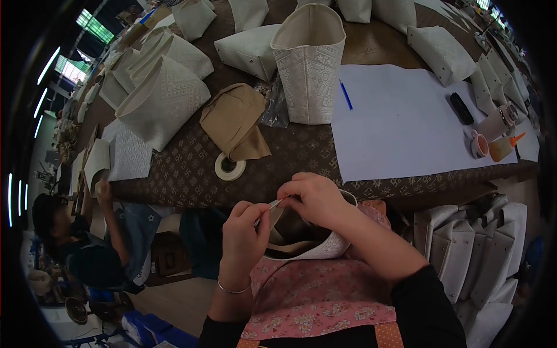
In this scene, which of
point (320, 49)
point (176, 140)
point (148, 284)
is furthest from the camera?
point (148, 284)

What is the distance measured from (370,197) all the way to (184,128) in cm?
54.0

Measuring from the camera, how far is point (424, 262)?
0.210 meters

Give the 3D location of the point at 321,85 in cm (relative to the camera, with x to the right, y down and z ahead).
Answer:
(7.2, -16.1, 28.0)

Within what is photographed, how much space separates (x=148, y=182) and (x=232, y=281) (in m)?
0.444

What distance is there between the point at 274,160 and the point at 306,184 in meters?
0.146

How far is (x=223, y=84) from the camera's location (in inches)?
19.46

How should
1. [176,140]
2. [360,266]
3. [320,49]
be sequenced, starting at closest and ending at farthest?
1. [320,49]
2. [360,266]
3. [176,140]

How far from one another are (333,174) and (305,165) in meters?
0.064

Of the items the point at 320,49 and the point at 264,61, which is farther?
the point at 264,61

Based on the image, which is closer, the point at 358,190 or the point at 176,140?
the point at 358,190

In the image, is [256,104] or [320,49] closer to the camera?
[320,49]

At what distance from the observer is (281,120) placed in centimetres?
40.4

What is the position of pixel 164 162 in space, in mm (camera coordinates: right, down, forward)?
(-358, -45, 464)

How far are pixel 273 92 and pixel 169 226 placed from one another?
1348mm

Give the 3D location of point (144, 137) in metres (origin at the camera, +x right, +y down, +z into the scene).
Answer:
(-0.407, -0.118, 0.411)

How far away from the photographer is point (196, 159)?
17.23 inches

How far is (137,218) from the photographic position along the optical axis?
26.53 inches

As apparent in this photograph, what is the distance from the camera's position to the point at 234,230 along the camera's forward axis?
249 millimetres

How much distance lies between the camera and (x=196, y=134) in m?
0.455

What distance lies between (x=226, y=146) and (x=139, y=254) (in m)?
0.804

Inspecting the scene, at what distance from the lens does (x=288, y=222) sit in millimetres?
396

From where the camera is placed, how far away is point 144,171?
47.3cm
